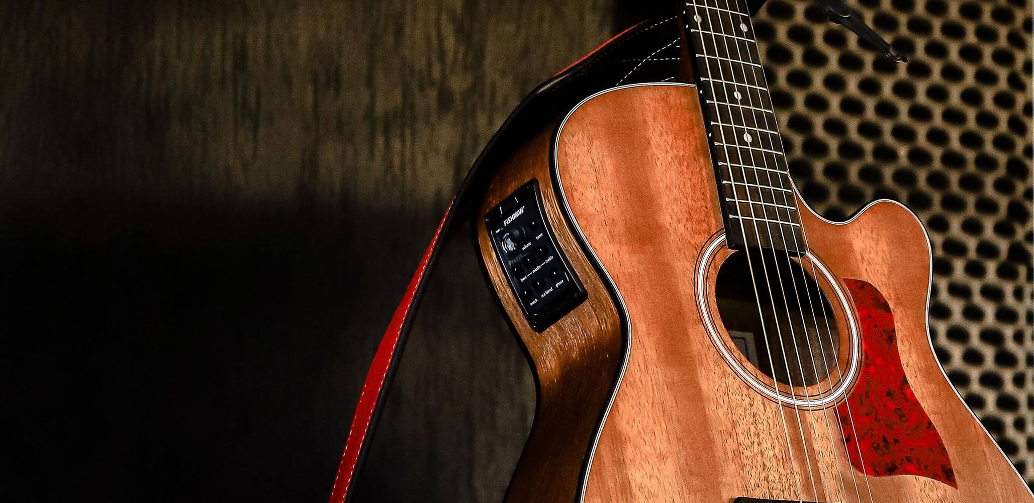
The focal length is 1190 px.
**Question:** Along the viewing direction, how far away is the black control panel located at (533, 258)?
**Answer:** Approximately 0.75 metres

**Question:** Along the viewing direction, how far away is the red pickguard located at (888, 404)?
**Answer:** Approximately 0.75 metres

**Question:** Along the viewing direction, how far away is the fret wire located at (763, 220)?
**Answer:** Approximately 0.78 metres

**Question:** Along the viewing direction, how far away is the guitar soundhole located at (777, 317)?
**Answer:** Approximately 0.82 metres

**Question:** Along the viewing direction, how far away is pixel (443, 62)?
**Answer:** Approximately 0.93 metres

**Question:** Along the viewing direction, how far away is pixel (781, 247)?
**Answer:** Approximately 0.78 metres

